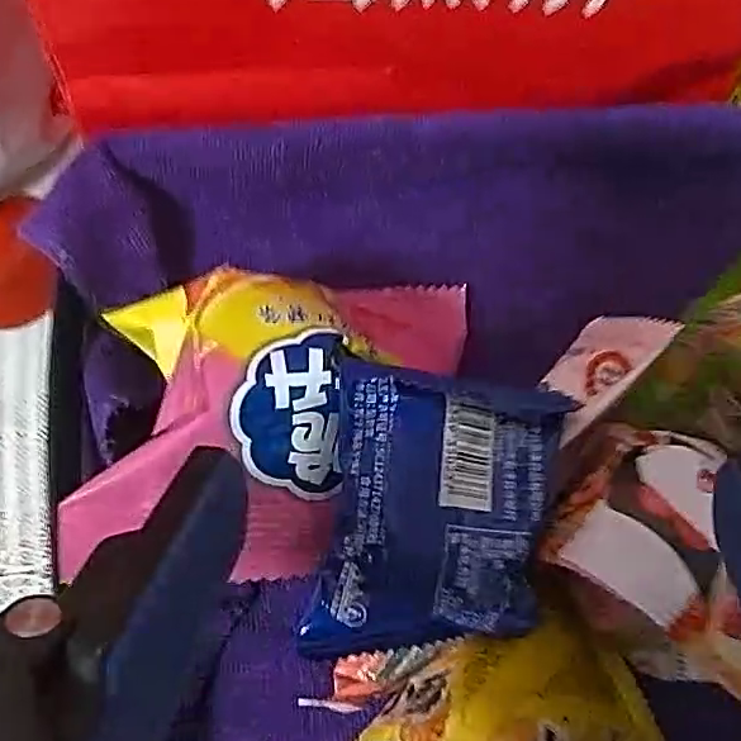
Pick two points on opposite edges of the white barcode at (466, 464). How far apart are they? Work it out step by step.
True size ≈ 2.2 cm
Opposite edges: (465, 508), (468, 401)
Size in pixels = √((468 - 465)² + (508 - 401)²) = 107 px
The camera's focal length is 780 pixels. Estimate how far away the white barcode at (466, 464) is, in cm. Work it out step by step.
Depth = focal length × true size / size in pixels = 780 × 2.2 / 107 = 16.0 cm
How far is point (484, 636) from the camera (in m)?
0.156
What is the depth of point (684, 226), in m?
0.266
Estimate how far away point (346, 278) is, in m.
0.238
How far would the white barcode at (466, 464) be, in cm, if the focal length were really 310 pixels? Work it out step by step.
Depth = focal length × true size / size in pixels = 310 × 2.2 / 107 = 6.4 cm
